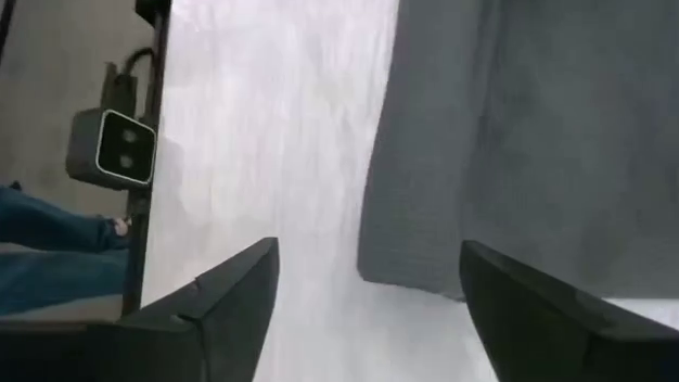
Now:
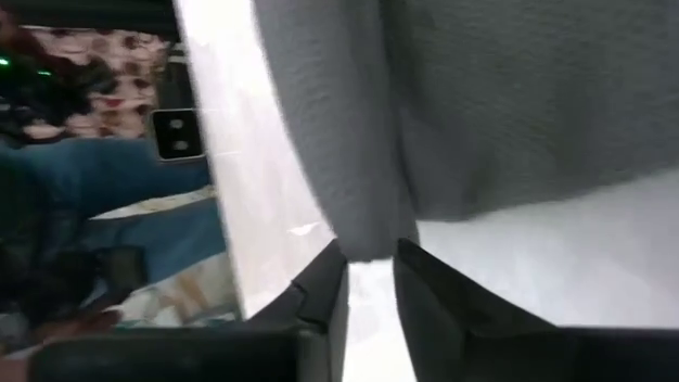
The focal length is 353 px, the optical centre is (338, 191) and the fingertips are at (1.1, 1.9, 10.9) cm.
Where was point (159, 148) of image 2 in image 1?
[100, 156]
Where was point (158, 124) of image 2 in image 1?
[109, 129]
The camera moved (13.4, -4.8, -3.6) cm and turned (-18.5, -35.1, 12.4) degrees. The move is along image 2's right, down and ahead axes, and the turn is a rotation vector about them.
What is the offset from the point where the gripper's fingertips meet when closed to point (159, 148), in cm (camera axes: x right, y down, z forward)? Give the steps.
In image 1: (100, 156)
Lens distortion: small
With the camera's turn undone = (100, 156) rotated by (18.5, 35.1, -12.4) degrees = (326, 74)
Parallax in x = 326 - 159 = 167 px
Pixels from centre = 326 - 338 = -12 px
Depth = (focal length * move right - pixels from centre * move ahead) / parallax = (353 * 13.4 - (-12) * (-3.6)) / 167 = (4730.2 - 43.2) / 167 = 4687 / 167 = 28.1 cm
Right of the camera ≈ -14.4 cm
Down from the camera ≈ -3.5 cm
Offset = (right, down, depth) - fingertips = (-14.4, -3.5, 28.1) - (1.1, 1.9, 10.9) = (-15.5, -5.4, 17.2) cm
Between the fingers? no
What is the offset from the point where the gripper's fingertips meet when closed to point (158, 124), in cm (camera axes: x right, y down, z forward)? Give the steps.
In image 1: (109, 129)
Lens distortion: small
With the camera's turn undone = (109, 129) rotated by (18.5, 35.1, -12.4) degrees = (325, 47)
Parallax in x = 325 - 158 = 167 px
Pixels from centre = 325 - 338 = -13 px
Depth = (focal length * move right - pixels from centre * move ahead) / parallax = (353 * 13.4 - (-13) * (-3.6)) / 167 = (4730.2 - 46.8) / 167 = 4683.4 / 167 = 28.0 cm
Right of the camera = (x - centre x) * depth / focal length = (158 - 338) * 28.0 / 353 = -14.3 cm
Down from the camera = (y - centre y) * depth / focal length = (124 - 191) * 28.0 / 353 = -5.3 cm
Offset = (right, down, depth) - fingertips = (-14.3, -5.3, 28.0) - (1.1, 1.9, 10.9) = (-15.4, -7.2, 17.1) cm
Between the fingers? no
